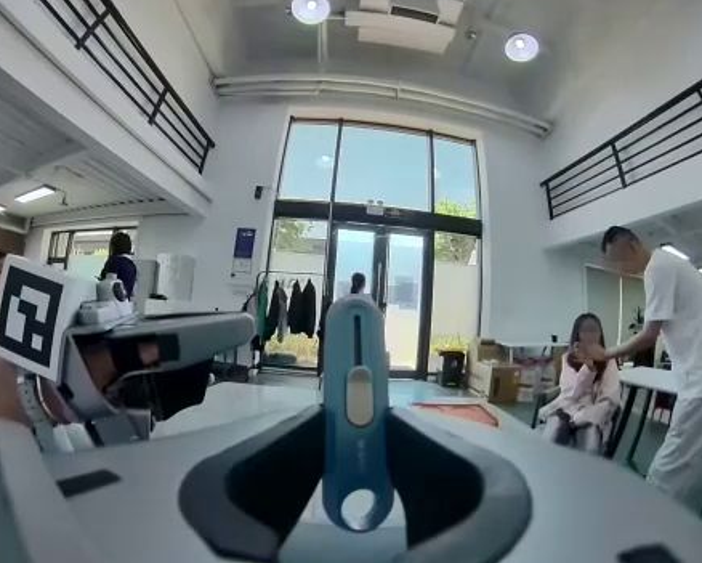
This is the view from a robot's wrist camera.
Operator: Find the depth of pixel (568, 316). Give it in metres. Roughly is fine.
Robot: 3.4
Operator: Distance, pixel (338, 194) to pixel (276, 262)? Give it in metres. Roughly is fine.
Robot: 1.4
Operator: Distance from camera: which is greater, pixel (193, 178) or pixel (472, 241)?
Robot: pixel (472, 241)
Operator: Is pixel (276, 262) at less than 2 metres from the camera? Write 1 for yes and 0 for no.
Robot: 0
